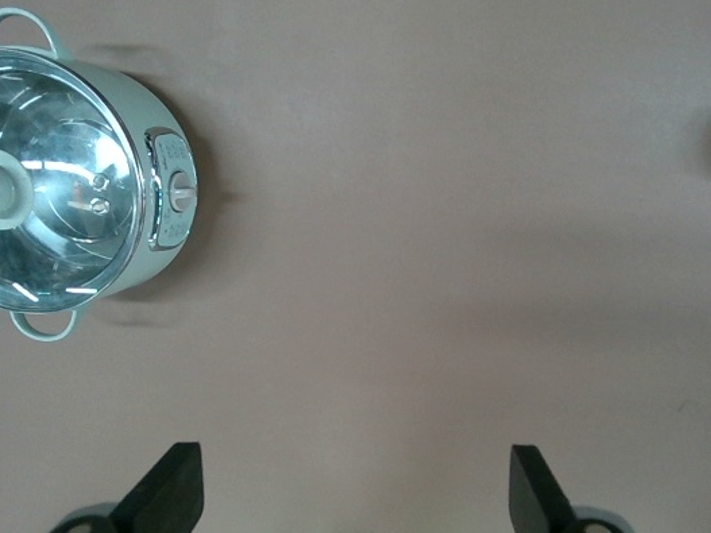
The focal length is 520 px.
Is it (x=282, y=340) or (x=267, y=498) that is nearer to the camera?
(x=282, y=340)

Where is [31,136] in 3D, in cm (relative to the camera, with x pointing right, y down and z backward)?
(-33.1, -13.3, -55.6)

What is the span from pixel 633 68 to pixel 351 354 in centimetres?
44.6

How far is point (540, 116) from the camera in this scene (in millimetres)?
556

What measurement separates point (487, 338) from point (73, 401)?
0.54 meters

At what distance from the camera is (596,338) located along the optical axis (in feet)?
1.95

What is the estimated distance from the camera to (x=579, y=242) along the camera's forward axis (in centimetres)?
57.6

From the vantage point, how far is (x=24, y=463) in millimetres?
723

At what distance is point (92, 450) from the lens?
707 millimetres

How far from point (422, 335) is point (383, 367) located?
0.06 m

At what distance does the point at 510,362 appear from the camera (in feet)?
2.01

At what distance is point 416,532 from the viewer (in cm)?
67.4

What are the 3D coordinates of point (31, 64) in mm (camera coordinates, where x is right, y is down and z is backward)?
(-284, -178, -478)

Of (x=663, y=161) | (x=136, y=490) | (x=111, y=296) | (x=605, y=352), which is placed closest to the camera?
(x=136, y=490)

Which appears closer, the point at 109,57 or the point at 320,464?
the point at 109,57

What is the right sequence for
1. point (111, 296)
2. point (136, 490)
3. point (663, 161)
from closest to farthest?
point (136, 490), point (663, 161), point (111, 296)

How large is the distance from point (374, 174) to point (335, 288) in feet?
0.46

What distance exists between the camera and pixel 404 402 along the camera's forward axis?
64.0cm

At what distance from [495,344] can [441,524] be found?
0.26 metres

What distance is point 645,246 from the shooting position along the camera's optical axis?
568mm

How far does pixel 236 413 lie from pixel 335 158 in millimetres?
343

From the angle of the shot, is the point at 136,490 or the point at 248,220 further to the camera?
the point at 248,220

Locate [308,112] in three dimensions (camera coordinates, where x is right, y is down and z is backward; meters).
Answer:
(-0.051, -0.170, -0.585)
